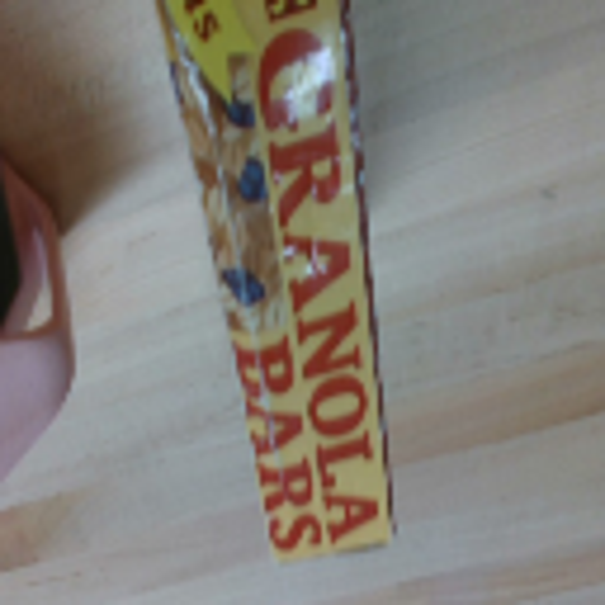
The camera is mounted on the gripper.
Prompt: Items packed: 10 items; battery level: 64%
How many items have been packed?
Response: 10 items have been packed.

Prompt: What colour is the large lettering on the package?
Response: Red

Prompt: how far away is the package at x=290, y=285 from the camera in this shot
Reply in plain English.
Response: The package at x=290, y=285 lies at roughly 5.1 inches from the camera.

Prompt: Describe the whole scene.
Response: A long, mostly yellow package of granola bars lies on a pale wooden surface with visible grain. Its front shows a picture of oats and dark blue berries. Part of a pink object, possibly the gripper, is visible at the left edge.

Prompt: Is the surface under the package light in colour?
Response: Yes, it is light.

